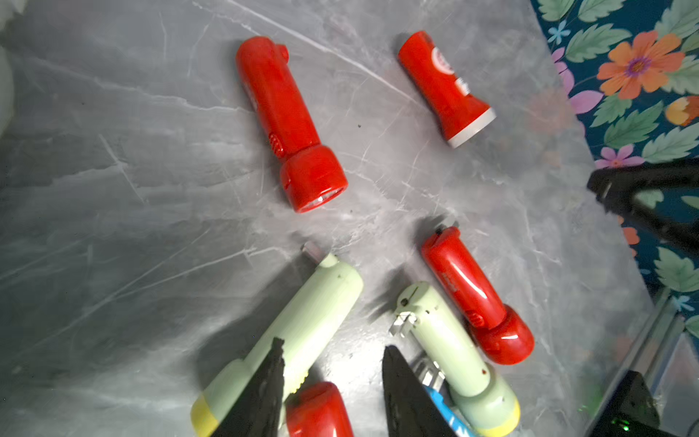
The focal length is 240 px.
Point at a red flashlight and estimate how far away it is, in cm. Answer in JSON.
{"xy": [464, 114], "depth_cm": 24.8}
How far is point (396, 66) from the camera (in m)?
0.272
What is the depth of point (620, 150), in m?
0.433
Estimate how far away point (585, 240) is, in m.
0.362
